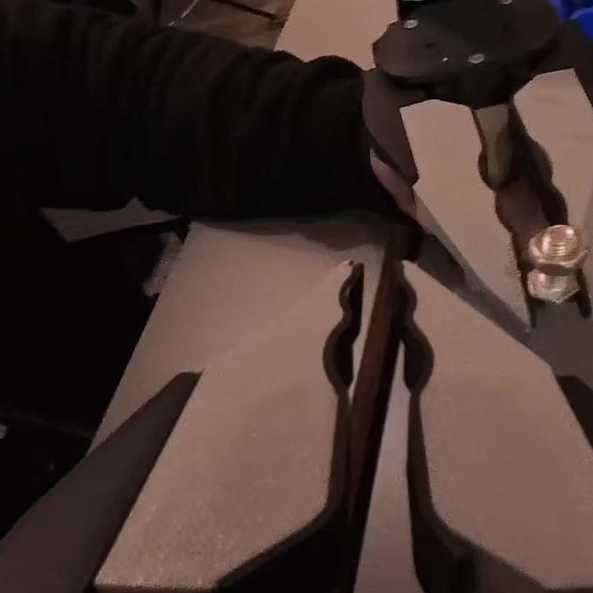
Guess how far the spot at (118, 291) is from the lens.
around 59 centimeters
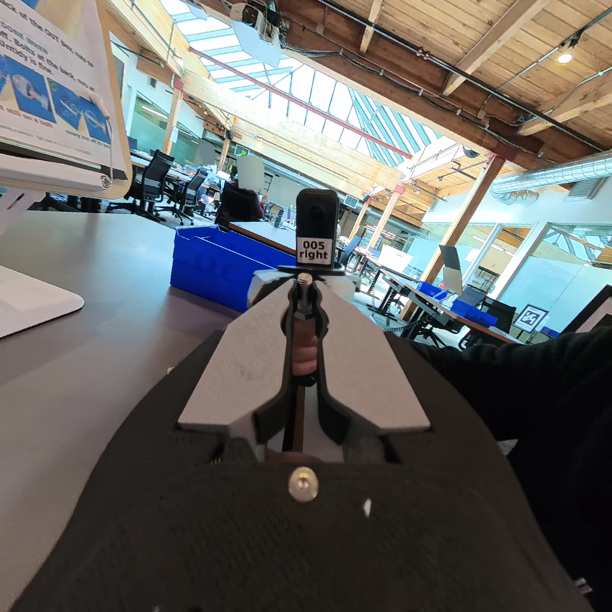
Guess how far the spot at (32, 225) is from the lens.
around 46 centimeters
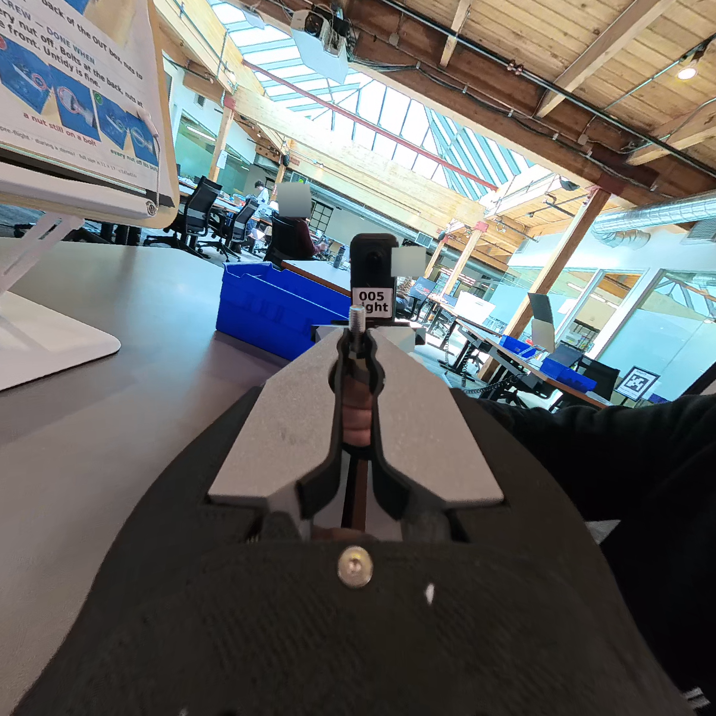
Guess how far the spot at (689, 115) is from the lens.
around 284 centimeters
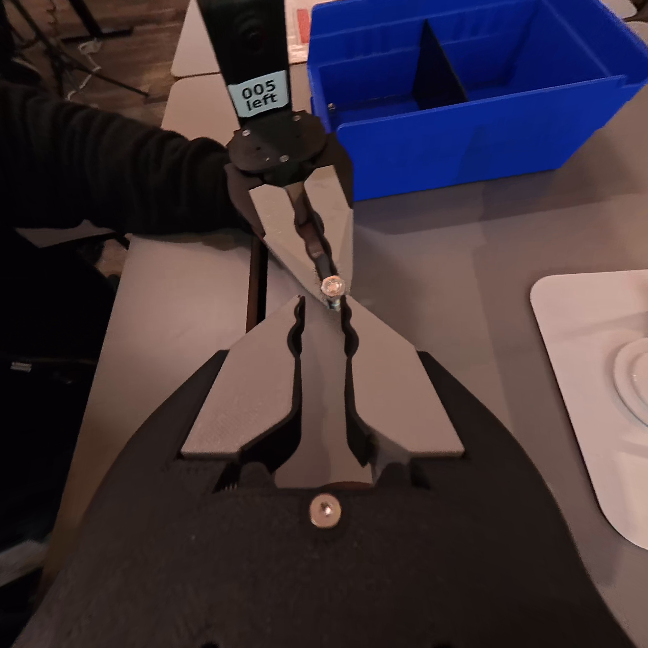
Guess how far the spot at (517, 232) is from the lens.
around 30 centimeters
